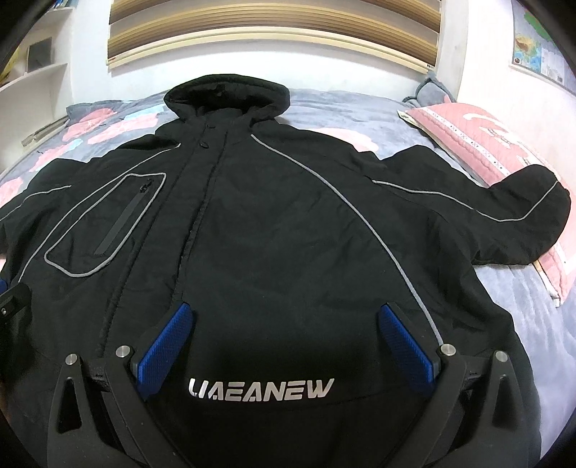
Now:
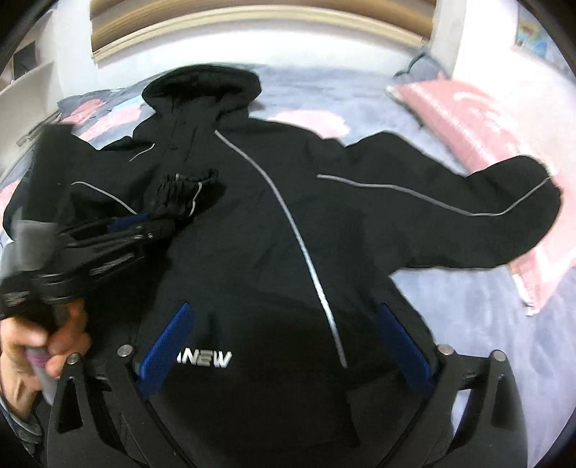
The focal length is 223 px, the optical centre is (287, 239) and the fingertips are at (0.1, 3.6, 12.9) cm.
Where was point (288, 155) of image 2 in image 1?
[334, 161]
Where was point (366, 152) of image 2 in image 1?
[404, 164]
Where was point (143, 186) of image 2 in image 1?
[171, 179]
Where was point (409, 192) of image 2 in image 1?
[452, 198]
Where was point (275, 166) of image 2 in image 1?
[325, 168]
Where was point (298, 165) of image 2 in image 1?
[349, 170]
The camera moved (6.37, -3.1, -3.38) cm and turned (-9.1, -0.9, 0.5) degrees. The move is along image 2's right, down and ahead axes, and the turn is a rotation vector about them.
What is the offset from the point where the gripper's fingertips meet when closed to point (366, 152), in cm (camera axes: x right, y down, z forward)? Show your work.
In image 1: (404, 164)
Lens distortion: too large to triangulate
Depth by eye ≈ 28.5 cm
Right of the camera ≈ 11.1 cm
Down from the camera ≈ -12.4 cm
From the fingertips = (right, down, depth) - fingertips = (11.1, -12.4, 28.5) - (0.1, 3.6, 12.9) = (11.0, -16.0, 15.6) cm
Between the fingers? no
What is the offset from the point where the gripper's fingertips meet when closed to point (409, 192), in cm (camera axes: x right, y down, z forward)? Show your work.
In image 1: (452, 198)
Lens distortion: too large to triangulate
Depth by eye ≈ 24.6 cm
Right of the camera ≈ 15.3 cm
Down from the camera ≈ -5.9 cm
From the fingertips = (right, down, depth) - fingertips = (15.3, -5.9, 24.6) - (0.1, 3.6, 12.9) = (15.2, -9.5, 11.7) cm
Between the fingers? no
